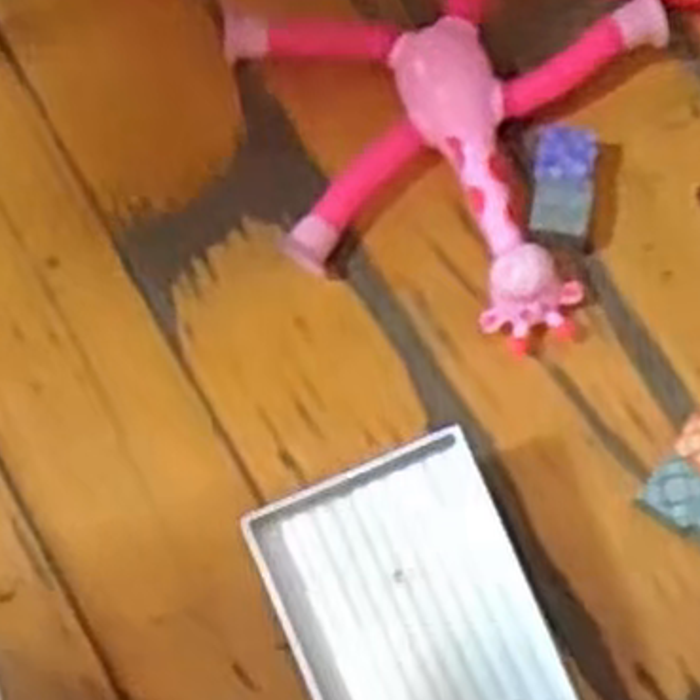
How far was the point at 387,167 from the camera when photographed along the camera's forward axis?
1.834ft

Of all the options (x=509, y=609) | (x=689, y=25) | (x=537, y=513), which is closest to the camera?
(x=509, y=609)

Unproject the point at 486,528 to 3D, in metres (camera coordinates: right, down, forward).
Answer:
(0.043, 0.057, 0.473)

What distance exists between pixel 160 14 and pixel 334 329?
146 mm

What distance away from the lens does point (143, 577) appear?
537mm

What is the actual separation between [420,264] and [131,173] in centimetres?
11.6

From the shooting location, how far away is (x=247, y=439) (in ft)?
1.814

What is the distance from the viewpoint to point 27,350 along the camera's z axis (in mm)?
569

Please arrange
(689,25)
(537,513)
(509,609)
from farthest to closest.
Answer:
(689,25), (537,513), (509,609)

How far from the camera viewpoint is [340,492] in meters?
0.477

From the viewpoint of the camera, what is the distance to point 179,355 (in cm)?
56.6

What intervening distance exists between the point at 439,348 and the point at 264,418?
69mm

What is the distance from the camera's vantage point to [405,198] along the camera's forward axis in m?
0.576

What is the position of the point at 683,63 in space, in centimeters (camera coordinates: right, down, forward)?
(13.0, -11.1, 58.2)

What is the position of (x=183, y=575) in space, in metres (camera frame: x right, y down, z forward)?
(-0.059, 0.080, 0.537)

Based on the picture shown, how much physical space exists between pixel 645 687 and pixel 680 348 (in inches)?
5.05

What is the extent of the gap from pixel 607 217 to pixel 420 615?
181mm

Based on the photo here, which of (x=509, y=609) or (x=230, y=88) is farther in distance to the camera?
(x=230, y=88)

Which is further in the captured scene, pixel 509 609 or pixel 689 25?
pixel 689 25

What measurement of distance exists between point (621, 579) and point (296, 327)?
0.153 metres

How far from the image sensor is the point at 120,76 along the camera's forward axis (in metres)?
0.600

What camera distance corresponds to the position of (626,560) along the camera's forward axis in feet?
1.723

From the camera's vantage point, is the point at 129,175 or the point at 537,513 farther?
the point at 129,175
